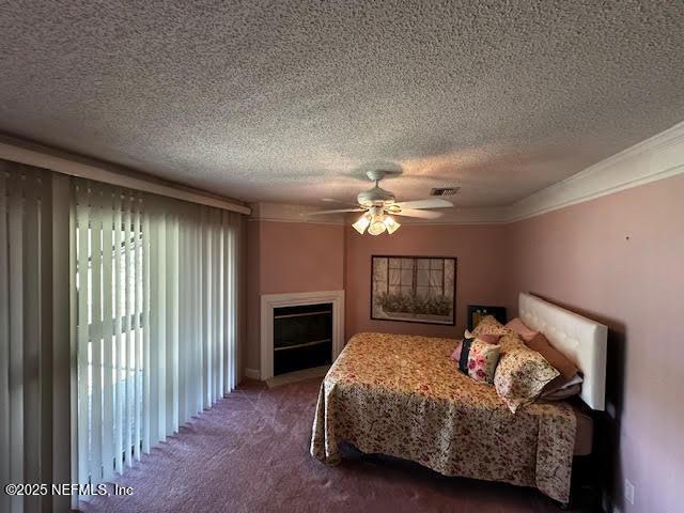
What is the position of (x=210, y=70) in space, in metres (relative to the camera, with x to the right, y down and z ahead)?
(-0.44, -0.62, 1.02)

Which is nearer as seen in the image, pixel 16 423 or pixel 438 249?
pixel 16 423

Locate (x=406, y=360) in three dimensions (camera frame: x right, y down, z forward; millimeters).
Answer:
(644, 1038, 3074)

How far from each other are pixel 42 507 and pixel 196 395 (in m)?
1.38

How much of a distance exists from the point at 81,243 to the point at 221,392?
2301mm

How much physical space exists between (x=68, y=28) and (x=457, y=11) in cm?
102

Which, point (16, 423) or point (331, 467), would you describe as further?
point (331, 467)

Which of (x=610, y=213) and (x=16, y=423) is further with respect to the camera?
(x=610, y=213)

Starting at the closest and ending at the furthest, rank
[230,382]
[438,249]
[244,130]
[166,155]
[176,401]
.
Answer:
[244,130], [166,155], [176,401], [230,382], [438,249]

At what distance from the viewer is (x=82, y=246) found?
2064 millimetres

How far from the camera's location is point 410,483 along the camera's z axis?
2.32 metres

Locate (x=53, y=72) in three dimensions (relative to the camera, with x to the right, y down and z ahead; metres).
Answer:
(-0.97, -0.62, 1.04)

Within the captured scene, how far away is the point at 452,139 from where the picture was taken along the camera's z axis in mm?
1656

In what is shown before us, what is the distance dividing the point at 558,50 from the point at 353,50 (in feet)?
1.99

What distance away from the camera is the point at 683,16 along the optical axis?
77 centimetres

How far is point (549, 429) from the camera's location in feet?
6.82

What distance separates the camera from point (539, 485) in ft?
6.91

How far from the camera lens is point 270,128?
153 cm

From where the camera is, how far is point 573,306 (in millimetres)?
2488

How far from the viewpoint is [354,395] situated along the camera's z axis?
251cm

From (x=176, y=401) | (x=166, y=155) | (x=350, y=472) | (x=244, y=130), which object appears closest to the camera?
(x=244, y=130)

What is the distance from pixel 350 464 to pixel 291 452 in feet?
1.69

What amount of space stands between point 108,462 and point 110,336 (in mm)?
925
